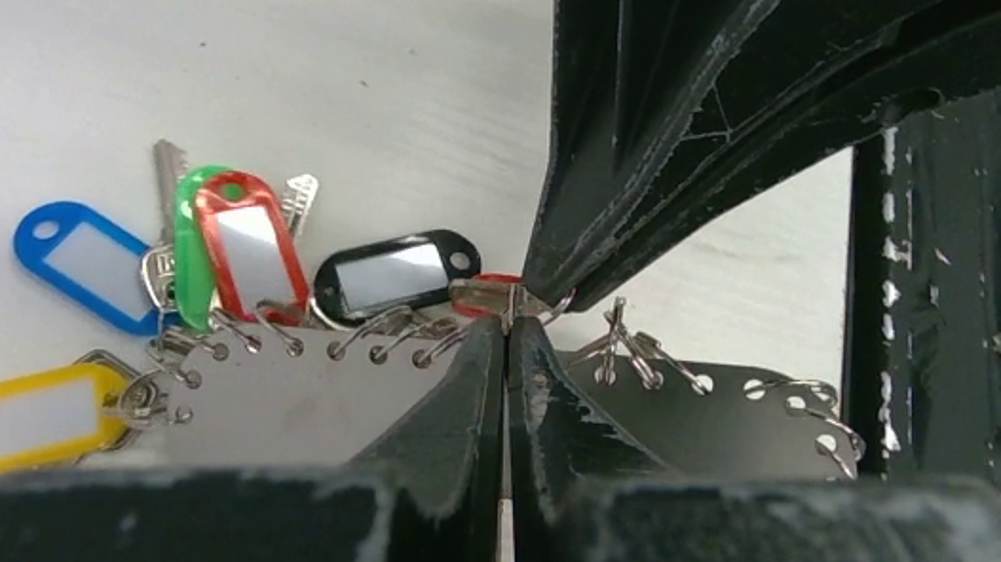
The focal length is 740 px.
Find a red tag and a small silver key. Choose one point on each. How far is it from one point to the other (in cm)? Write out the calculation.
Red tag: at (247, 238), depth ≈ 20.1 cm
Small silver key: at (302, 188), depth ≈ 21.6 cm
Difference in the image plane ≈ 1.8 cm
Depth difference = 21.6 - 20.1 = 1.5 cm
Straight-line distance = √(difference in the image plane² + depth difference²) = √(1.8² + 1.5²) = 2.3 cm
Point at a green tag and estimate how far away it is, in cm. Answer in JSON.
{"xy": [192, 264], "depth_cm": 19.4}
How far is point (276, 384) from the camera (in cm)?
16.1
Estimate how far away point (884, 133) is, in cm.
27.8
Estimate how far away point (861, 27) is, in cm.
9.8
